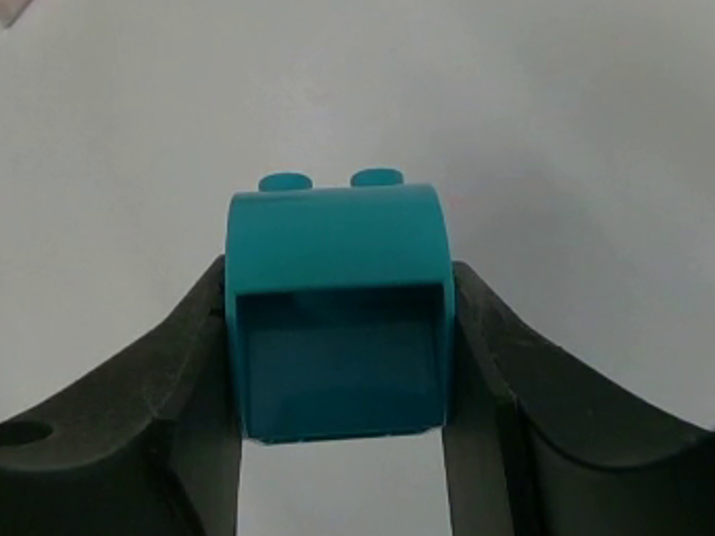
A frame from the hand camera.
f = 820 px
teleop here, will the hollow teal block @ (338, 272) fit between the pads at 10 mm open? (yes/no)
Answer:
no
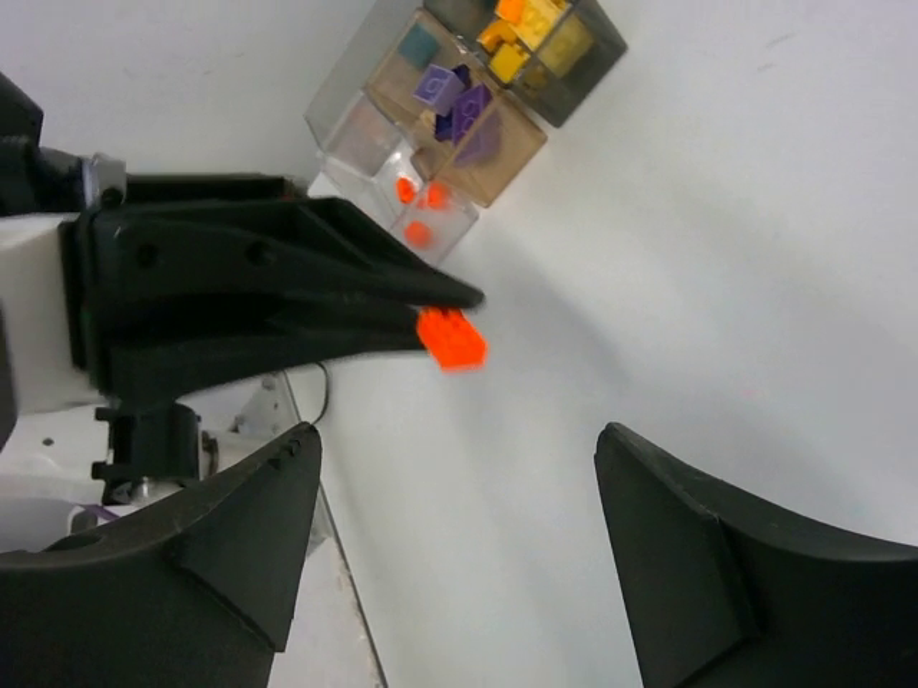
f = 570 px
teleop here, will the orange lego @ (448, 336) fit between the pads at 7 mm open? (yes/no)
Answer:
no
